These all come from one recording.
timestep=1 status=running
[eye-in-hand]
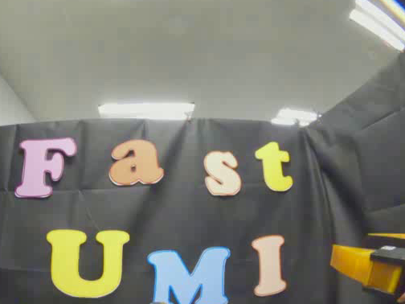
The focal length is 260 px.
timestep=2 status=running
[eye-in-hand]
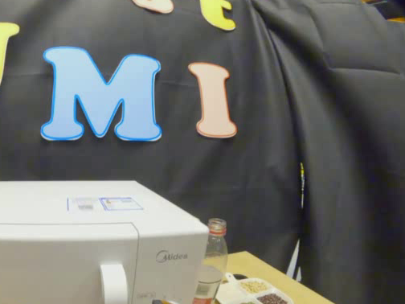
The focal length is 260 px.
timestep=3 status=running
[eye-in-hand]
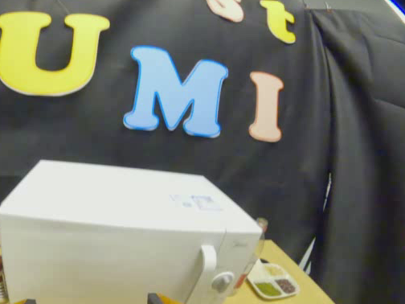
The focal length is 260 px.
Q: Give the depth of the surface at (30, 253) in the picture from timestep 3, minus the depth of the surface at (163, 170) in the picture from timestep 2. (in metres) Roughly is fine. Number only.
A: -0.5
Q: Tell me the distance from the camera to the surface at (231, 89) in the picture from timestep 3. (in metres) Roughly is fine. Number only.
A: 1.0
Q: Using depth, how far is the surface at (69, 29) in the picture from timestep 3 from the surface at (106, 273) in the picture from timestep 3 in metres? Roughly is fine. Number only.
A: 0.8
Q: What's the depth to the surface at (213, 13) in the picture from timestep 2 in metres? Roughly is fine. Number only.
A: 1.0
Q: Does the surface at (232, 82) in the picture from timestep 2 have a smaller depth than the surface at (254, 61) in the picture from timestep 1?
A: yep
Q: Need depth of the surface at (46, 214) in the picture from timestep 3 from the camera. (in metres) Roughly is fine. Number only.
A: 0.3
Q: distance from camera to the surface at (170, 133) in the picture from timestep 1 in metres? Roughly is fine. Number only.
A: 1.3
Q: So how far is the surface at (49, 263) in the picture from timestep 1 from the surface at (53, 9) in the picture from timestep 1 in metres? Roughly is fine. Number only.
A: 2.3
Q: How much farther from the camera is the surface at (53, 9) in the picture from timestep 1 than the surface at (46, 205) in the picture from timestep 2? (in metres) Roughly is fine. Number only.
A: 1.5
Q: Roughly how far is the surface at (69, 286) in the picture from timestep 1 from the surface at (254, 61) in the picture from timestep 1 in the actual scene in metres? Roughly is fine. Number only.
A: 2.7
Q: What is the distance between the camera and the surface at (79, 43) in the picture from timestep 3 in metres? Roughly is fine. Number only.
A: 0.7
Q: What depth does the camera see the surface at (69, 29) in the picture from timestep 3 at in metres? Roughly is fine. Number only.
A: 0.6
